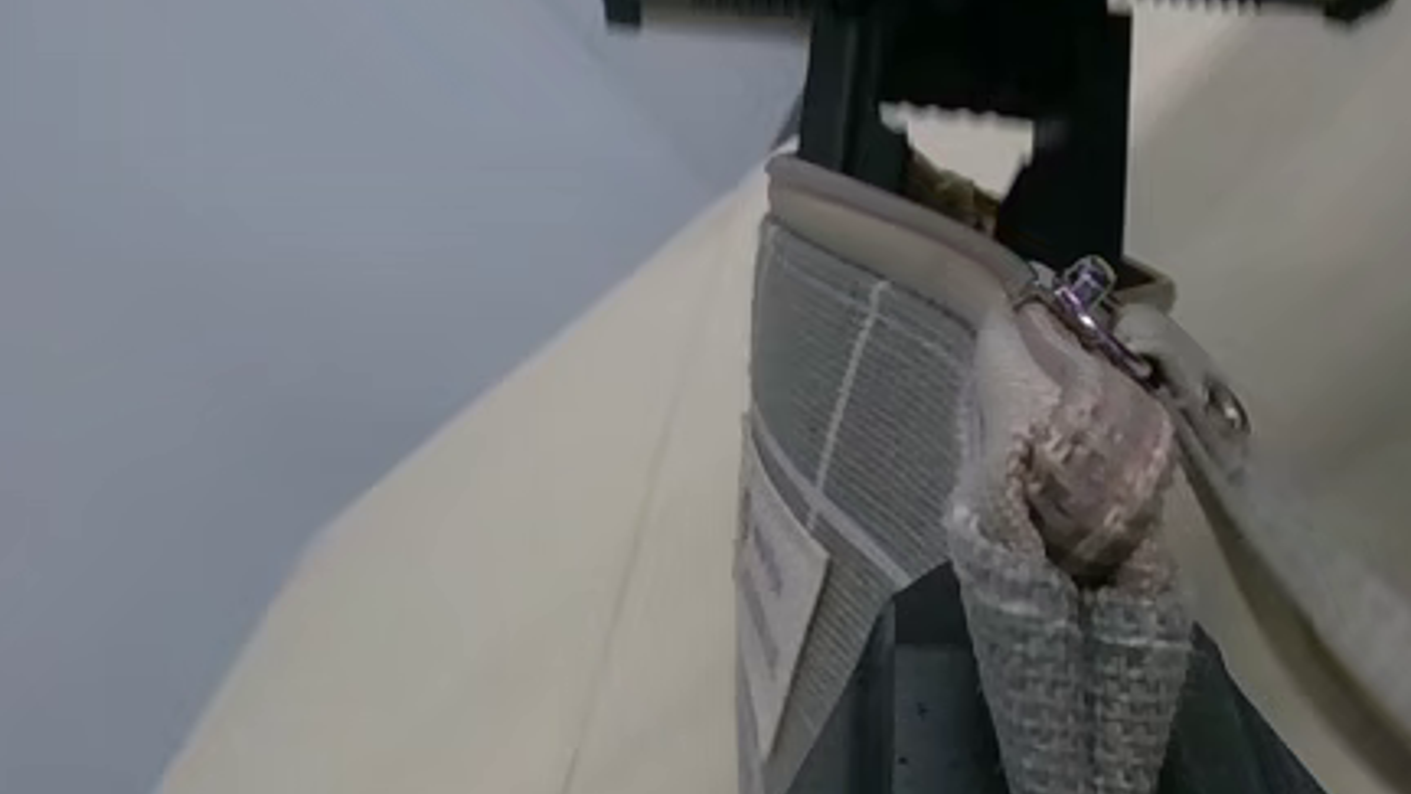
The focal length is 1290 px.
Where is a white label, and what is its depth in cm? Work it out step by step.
Location: (782, 566)
Edge pixels: (766, 756), (786, 505)
Span in the image = √((786 − 766)² + (756 − 505)²) = 252 px
True span ≈ 3.2 cm
Depth = focal length × true span ÷ span in the image = 1290 × 3.2 ÷ 252 = 16.4 cm
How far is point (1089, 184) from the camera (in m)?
0.177
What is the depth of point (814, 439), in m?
0.149
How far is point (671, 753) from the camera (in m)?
0.320
